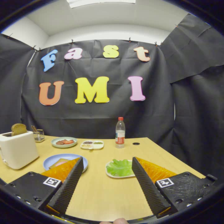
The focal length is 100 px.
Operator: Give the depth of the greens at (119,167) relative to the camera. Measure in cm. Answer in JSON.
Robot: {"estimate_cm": 35.9}
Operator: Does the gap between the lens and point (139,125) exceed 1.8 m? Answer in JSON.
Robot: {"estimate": false}
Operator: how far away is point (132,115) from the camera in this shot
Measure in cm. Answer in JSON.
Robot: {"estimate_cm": 100.5}
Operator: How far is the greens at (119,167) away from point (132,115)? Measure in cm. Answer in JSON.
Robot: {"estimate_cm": 70.7}
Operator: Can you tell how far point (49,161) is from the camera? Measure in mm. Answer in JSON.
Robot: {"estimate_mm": 336}
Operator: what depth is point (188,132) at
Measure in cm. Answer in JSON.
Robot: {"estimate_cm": 72.1}
